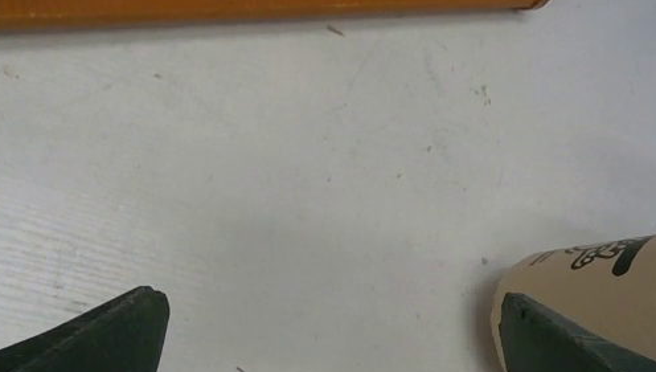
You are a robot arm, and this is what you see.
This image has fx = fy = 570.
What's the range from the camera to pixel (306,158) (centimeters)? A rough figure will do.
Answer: About 35 centimeters.
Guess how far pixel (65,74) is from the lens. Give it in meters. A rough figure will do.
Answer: Pixel (65,74) sits about 0.30 meters away.
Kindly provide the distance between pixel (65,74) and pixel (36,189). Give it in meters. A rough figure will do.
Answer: My estimate is 0.06 meters.
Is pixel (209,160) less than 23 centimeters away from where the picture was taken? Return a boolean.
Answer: false
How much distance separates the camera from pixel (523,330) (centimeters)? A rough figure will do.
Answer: Looks like 12 centimeters.
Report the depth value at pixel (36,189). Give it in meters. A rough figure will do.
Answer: Estimated at 0.28 meters.
